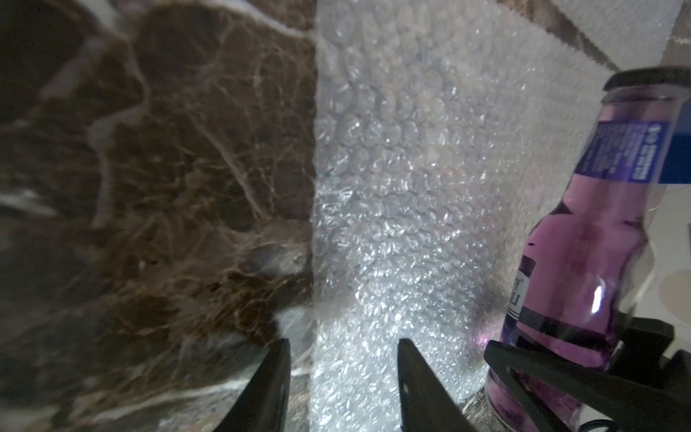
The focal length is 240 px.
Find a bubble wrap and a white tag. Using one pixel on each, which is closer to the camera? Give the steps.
Bubble wrap: at (459, 102), depth: about 11.7 cm
White tag: at (519, 291), depth: about 15.7 cm
Depths: 11.7 < 15.7
Answer: bubble wrap
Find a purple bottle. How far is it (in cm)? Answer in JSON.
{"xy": [588, 239], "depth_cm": 13.0}
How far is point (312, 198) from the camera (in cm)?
9.0
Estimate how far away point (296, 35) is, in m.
0.073
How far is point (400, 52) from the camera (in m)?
0.093
